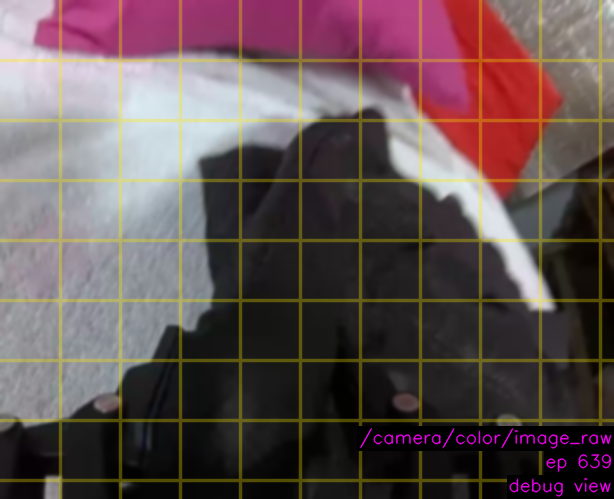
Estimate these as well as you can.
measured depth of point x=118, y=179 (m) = 0.148
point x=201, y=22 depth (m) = 0.195
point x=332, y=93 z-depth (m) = 0.338
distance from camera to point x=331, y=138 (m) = 0.191
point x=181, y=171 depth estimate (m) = 0.175
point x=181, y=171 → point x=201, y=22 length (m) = 0.111
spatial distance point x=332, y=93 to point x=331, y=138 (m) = 0.176
